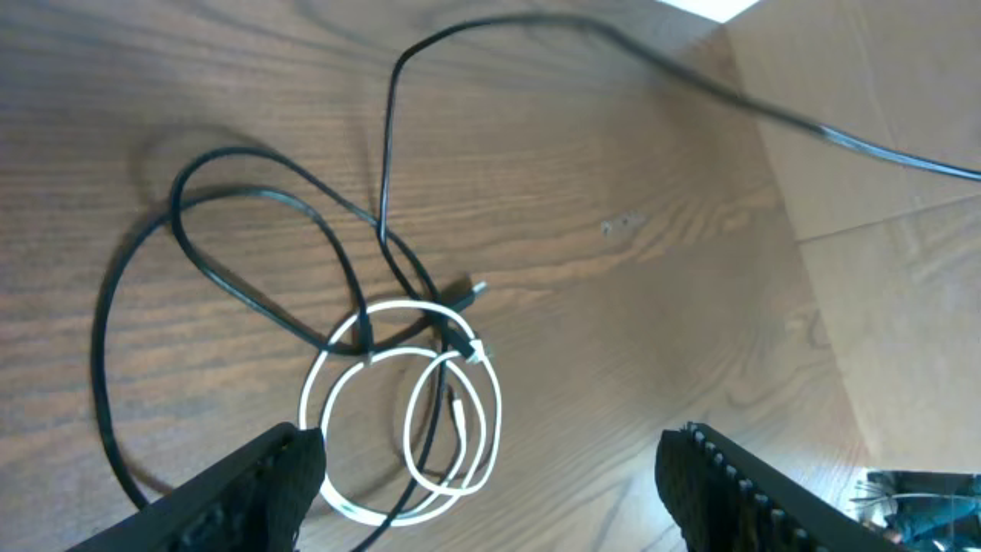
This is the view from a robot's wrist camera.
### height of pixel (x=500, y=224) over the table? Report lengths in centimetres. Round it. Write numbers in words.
zero centimetres

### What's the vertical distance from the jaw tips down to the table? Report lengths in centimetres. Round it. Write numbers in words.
twenty-two centimetres

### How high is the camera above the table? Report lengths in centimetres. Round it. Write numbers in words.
twenty-nine centimetres

